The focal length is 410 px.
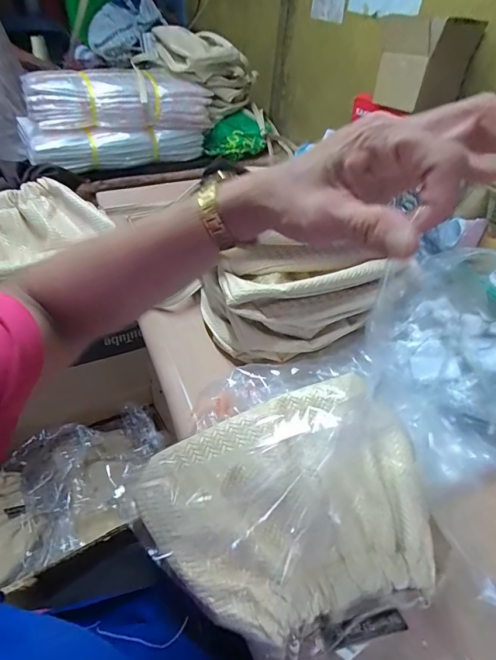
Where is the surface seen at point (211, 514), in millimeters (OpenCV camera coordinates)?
(-34, 172, 380)

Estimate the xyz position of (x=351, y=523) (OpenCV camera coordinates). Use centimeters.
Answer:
(10.3, 19.2, 40.4)

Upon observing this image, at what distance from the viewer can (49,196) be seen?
708 millimetres

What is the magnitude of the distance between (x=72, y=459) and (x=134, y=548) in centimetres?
40.7

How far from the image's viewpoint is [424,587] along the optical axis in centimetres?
36.6

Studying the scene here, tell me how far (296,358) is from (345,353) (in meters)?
0.07

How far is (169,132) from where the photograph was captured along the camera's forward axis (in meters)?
1.28

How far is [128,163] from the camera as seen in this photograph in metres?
1.25

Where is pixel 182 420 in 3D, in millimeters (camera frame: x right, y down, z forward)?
(-102, 141, 630)

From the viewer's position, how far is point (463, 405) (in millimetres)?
540

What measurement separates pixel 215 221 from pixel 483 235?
2.219 feet

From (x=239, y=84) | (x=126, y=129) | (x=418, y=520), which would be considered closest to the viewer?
(x=418, y=520)

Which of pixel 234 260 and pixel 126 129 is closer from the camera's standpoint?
pixel 234 260

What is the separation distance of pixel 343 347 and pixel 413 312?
0.13 metres

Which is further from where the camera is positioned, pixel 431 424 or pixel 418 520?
pixel 431 424

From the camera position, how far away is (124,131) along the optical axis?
121.4 centimetres

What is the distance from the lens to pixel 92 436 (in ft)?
3.06

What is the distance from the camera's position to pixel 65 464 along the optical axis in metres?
0.85

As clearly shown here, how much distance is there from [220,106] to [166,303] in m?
0.96

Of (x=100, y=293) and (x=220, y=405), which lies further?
(x=220, y=405)

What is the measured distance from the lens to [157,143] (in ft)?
4.13

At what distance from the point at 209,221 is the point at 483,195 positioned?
0.75 metres

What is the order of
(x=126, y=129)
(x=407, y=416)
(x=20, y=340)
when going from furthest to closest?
(x=126, y=129) > (x=407, y=416) > (x=20, y=340)
